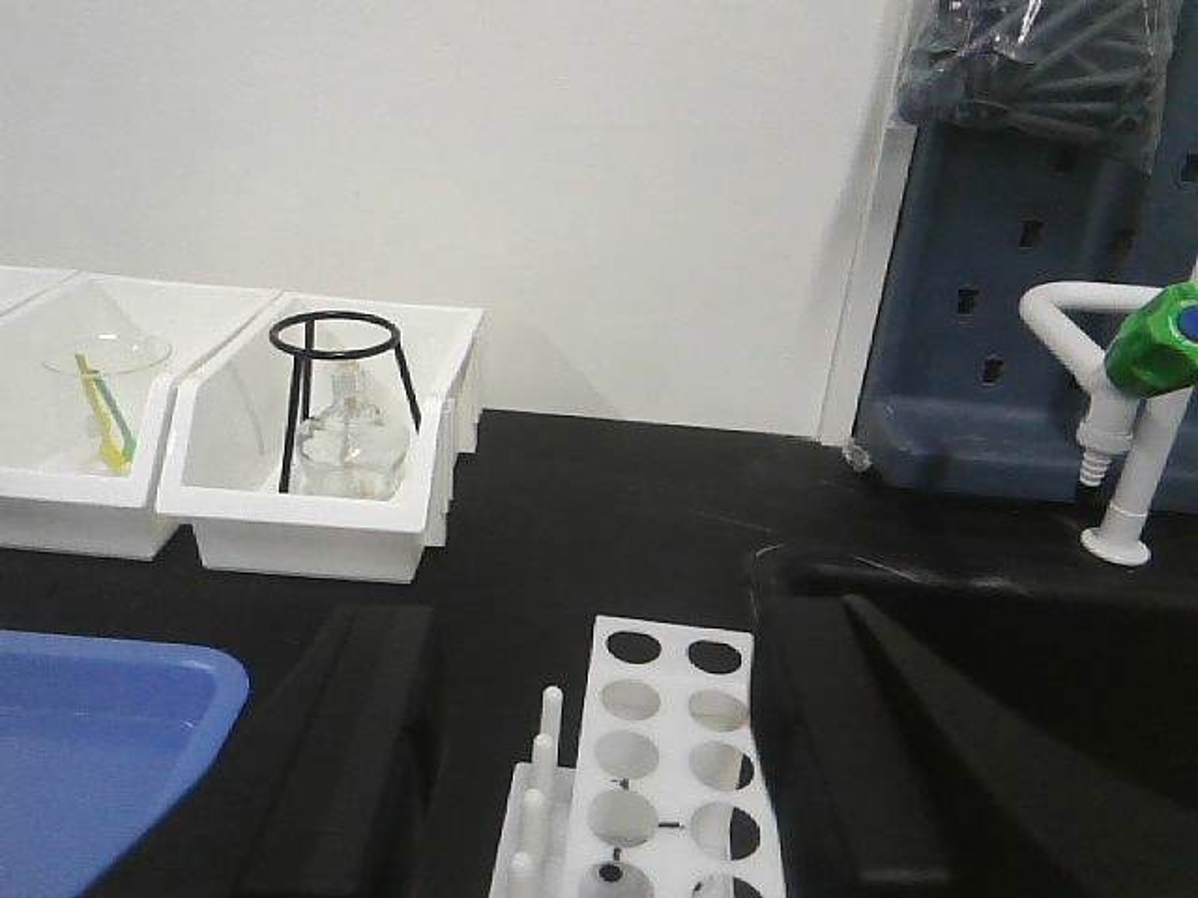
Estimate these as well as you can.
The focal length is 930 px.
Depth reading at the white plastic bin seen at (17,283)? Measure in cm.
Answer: 72.3
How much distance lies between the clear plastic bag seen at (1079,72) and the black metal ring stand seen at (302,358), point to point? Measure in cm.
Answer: 52.0
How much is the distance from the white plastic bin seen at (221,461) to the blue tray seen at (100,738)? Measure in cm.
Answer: 18.6
